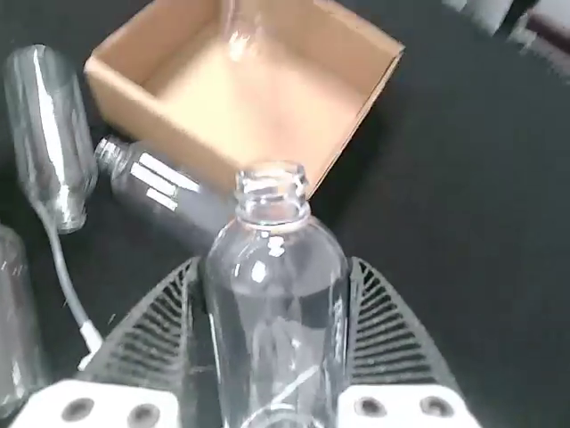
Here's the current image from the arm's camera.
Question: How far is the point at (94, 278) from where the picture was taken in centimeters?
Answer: 24.4

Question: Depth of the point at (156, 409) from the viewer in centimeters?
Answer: 7.6

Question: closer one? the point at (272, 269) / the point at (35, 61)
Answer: point at (272, 269)

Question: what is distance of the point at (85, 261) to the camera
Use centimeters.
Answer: 24.7

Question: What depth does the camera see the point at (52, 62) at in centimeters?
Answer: 26.1

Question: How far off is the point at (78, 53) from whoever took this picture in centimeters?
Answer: 30.8

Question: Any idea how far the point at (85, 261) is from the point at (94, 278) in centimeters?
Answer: 1.3

